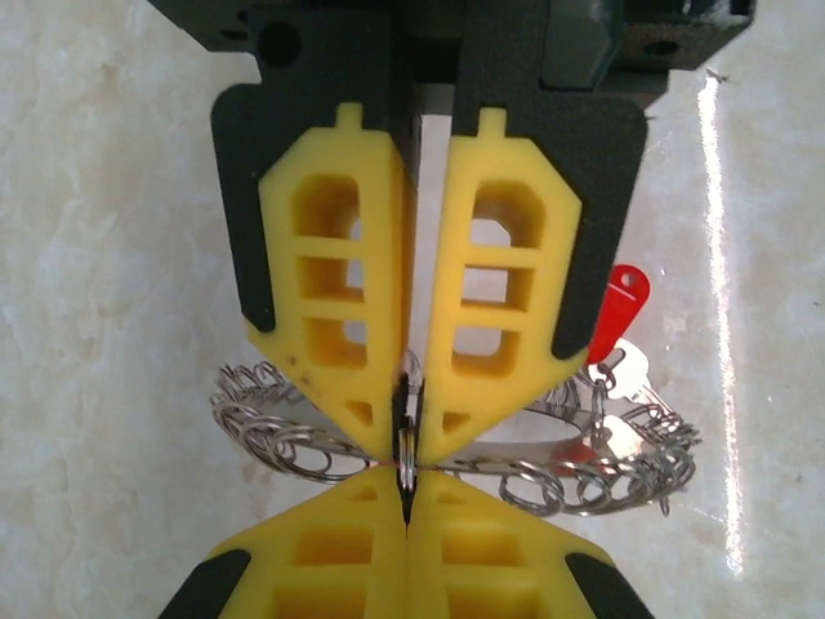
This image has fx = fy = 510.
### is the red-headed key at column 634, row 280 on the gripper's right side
yep

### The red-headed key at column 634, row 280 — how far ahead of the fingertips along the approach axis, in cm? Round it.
approximately 13 centimetres

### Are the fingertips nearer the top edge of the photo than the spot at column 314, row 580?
yep

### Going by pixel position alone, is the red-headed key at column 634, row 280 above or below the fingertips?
above

